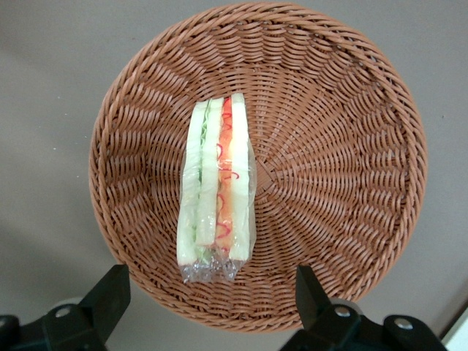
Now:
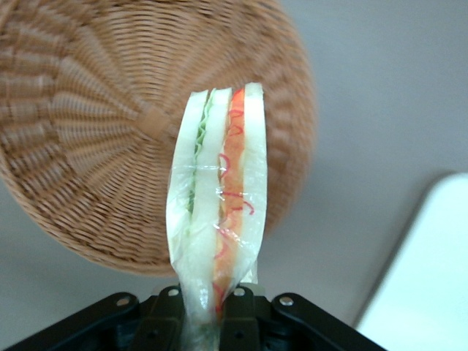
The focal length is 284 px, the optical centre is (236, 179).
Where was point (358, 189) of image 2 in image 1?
[422, 269]
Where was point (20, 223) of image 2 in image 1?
[75, 246]
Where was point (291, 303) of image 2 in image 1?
on the gripper
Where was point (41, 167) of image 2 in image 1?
[128, 199]
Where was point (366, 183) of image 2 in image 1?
[430, 265]
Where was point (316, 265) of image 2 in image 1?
hidden
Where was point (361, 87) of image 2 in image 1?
[445, 178]
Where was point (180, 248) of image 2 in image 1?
moved
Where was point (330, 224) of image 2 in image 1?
[389, 298]
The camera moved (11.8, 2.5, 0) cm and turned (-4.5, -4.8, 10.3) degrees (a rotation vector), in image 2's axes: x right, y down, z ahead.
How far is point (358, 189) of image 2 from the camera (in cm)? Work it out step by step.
In image 1: (422, 269)
Lens distortion: small
With the camera's turn undone = (422, 269) rotated by (4.5, 4.8, -10.3) degrees = (466, 212)
Parallax in x = 466 - 358 = 108 px
Pixels from centre = 466 - 236 = 230 px
Depth = (focal length * move right - pixels from centre * move ahead) / parallax = (284 * 11.8 - 230 * 0) / 108 = (3351.2 - 0) / 108 = 3351.2 / 108 = 31.0 cm
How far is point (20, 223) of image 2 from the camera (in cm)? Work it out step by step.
In image 1: (75, 246)
Lens distortion: small
With the camera's turn undone = (75, 246) rotated by (4.5, 4.8, -10.3) degrees = (119, 245)
Parallax in x = 119 - 20 = 99 px
Pixels from centre = 119 - 236 = -117 px
Depth = (focal length * move right - pixels from centre * move ahead) / parallax = (284 * 11.8 - (-117) * 0) / 99 = (3351.2 - 0) / 99 = 3351.2 / 99 = 33.9 cm
